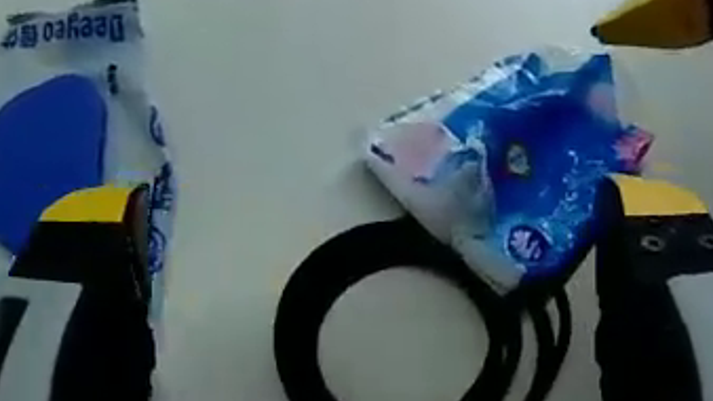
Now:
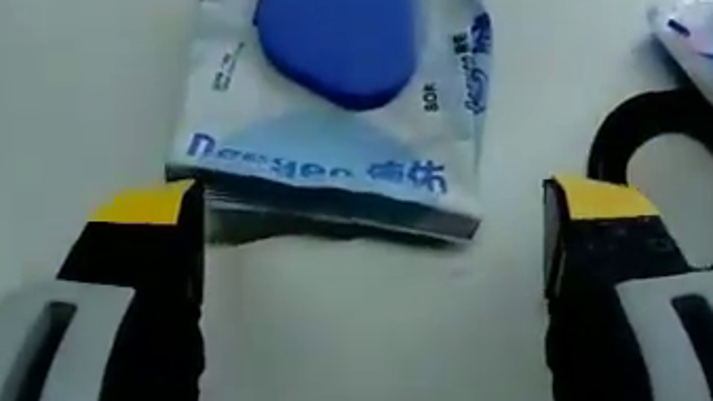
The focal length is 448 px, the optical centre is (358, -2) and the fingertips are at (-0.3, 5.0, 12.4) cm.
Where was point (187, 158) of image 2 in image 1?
out of view
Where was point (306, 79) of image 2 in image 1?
[9, 245]
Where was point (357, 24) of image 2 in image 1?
[47, 187]
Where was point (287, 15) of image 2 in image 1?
out of view
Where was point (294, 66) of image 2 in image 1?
out of view
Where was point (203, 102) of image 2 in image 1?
out of view
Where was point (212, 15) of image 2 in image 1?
out of view
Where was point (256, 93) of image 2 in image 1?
out of view
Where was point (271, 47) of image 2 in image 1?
out of view
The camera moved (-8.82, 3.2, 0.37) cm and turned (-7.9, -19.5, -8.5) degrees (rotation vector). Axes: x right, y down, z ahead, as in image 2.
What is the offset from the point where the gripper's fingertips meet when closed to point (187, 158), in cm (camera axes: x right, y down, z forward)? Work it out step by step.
Match in image 1: out of view, so can't triangulate
Depth by eye ≈ 13.4 cm
Right of the camera ≈ -5.7 cm
Down from the camera ≈ 5.3 cm
Offset = (right, down, depth) - fingertips = (-5.7, 5.3, 13.4) - (-0.3, 5.0, 12.4) = (-5.4, 0.3, 1.0) cm
Is that point where the fingertips would close? no
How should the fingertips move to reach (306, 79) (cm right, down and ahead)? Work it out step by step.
Match in image 1: (9, 245)
Lens distortion: too large to triangulate
Depth by eye ≈ 17.5 cm
Right of the camera = (x - centre x) * depth / focal length = (306 - 358) * 17.5 / 448 = -2.0 cm
Down from the camera = (y - centre y) * depth / focal length = (79 - (-2)) * 17.5 / 448 = 3.2 cm
Offset = (right, down, depth) - fingertips = (-2.0, 3.2, 17.5) - (-0.3, 5.0, 12.4) = (-1.7, -1.8, 5.1) cm
Is that point where the fingertips would close? no
